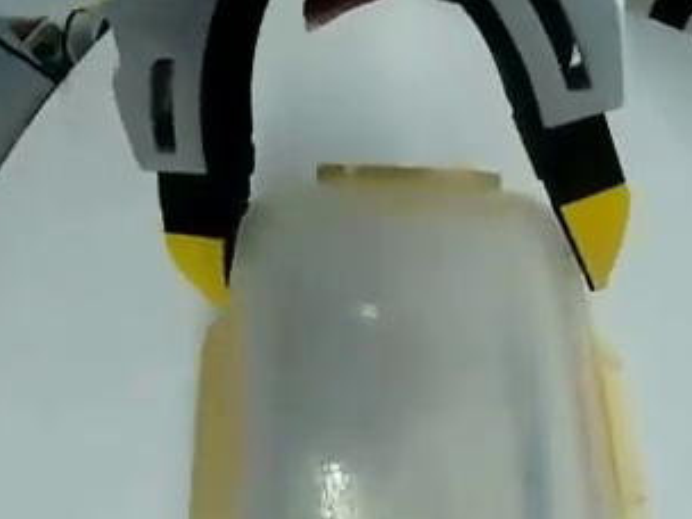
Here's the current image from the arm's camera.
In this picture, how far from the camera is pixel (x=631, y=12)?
46.9 centimetres
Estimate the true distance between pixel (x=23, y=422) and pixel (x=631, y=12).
69.3 centimetres
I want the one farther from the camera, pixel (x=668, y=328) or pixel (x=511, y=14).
Pixel (x=668, y=328)
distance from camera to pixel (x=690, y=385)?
18.7 centimetres
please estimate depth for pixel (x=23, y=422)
18.0 centimetres
